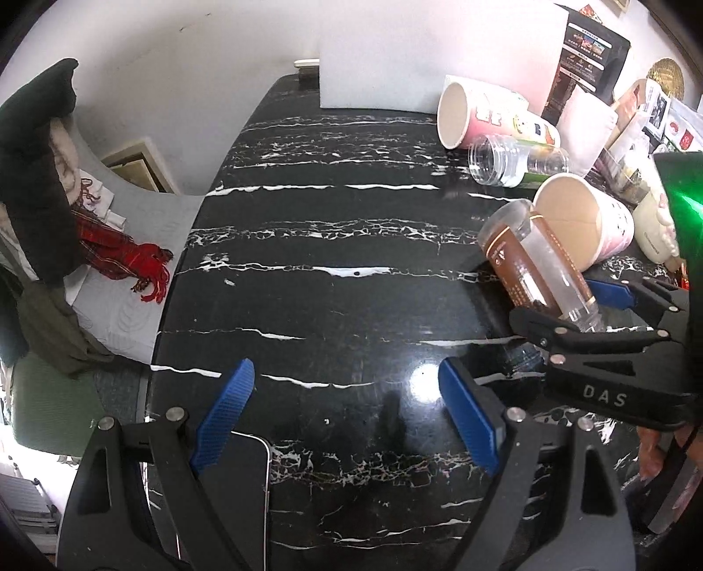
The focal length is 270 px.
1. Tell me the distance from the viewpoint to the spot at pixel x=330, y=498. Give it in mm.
132 millimeters
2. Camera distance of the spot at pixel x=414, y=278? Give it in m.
0.208 meters
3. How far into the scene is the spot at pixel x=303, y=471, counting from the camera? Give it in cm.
14.2 centimeters
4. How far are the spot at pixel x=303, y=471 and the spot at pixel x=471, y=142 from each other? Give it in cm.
34.0 centimeters
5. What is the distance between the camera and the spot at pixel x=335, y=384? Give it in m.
0.171 meters
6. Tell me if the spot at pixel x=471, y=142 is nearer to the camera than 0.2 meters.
No
